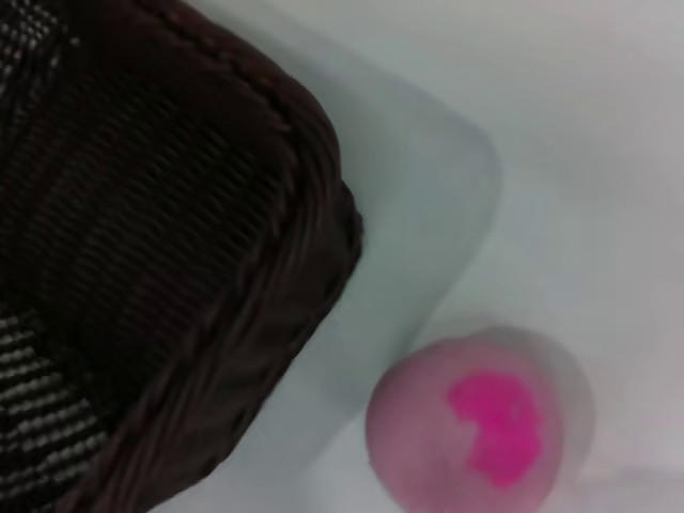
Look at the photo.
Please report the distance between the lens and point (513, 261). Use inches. 11.5in
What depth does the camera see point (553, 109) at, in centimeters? 29.2cm
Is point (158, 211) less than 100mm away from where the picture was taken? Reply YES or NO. NO
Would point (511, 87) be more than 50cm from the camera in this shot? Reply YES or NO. NO
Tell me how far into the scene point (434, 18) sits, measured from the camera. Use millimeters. 315mm
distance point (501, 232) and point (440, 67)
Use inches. 3.4in
